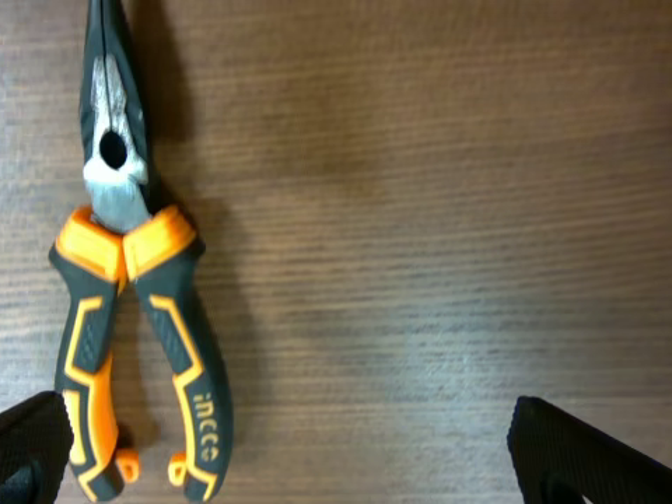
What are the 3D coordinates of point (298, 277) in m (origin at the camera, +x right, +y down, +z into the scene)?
(-0.012, 0.008, 0.147)

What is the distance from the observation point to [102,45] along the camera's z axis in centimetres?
10.7

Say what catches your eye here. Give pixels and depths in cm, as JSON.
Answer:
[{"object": "pliers", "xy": [174, 333], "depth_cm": 12.9}]

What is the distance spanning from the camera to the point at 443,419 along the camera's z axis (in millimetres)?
173

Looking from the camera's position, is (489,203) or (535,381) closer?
(489,203)

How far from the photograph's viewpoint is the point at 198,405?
0.136m

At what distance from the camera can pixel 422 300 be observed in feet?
0.509

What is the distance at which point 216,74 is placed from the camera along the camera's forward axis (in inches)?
4.88

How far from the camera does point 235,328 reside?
0.497ft

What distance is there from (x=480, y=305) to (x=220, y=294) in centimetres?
8.7

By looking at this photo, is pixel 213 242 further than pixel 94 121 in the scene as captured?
Yes

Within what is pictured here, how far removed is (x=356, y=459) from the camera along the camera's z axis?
176 mm

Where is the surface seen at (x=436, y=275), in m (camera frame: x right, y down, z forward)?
(0.032, 0.008, 0.153)

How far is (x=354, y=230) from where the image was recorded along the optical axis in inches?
5.69

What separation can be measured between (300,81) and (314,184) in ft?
0.097

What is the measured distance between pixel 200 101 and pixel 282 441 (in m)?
0.124

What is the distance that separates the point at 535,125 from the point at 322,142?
0.063m

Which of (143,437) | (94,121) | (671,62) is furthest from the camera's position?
(143,437)
